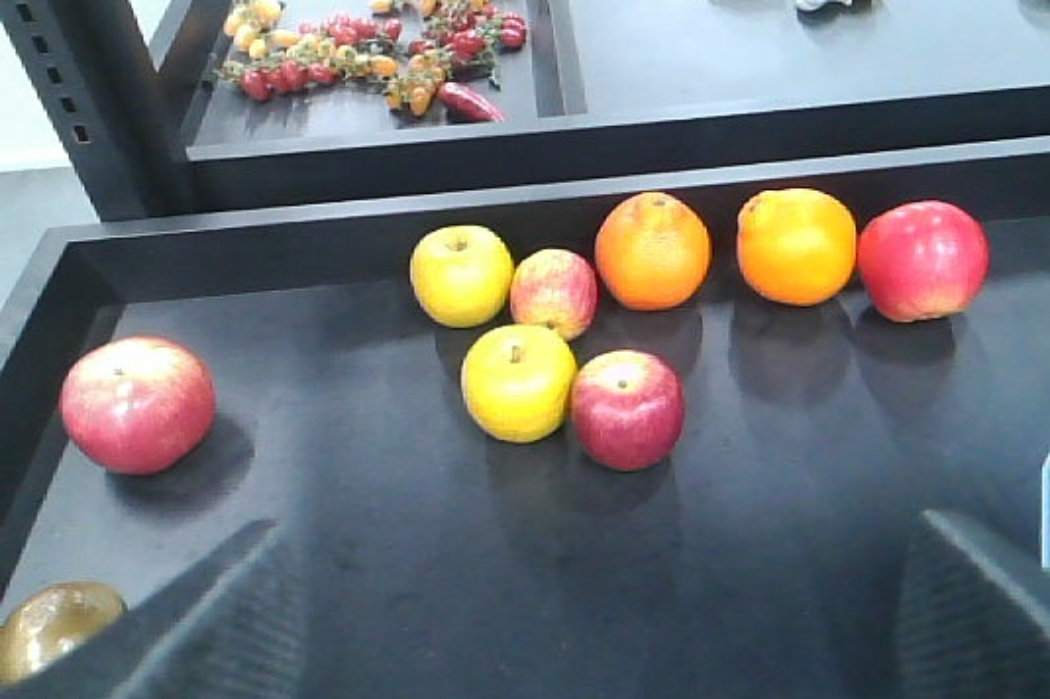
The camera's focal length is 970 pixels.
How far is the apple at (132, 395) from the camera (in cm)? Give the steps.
True size ~ 9.0 cm
Edges: (89, 352), (188, 451)
Size in the image = sqrt((188 - 89)**2 + (451 - 352)**2) = 140 px
Depth = focal length * true size / size in the image = 970 * 9.0 / 140 = 62.4 cm
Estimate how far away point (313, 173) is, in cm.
86.7
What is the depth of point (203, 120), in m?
1.025
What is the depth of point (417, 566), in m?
0.611
